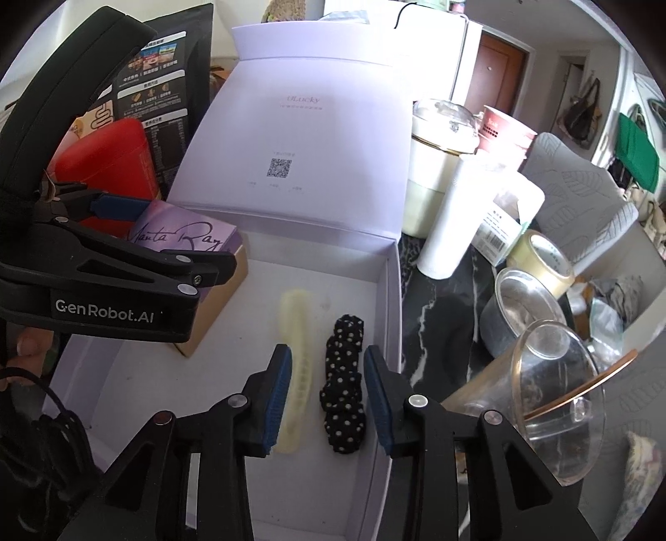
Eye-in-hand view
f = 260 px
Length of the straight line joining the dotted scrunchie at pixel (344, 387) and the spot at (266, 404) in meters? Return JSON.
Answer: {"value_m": 0.087}
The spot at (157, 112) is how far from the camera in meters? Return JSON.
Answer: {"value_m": 0.189}
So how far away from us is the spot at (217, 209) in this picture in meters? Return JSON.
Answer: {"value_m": 0.207}
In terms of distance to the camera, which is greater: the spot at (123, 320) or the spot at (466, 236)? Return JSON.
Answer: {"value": "spot at (466, 236)"}
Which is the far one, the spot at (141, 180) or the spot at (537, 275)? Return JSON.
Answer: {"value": "spot at (537, 275)"}
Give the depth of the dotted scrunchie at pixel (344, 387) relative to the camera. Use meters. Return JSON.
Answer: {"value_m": 0.155}
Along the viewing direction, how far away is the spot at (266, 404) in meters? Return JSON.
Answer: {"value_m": 0.078}
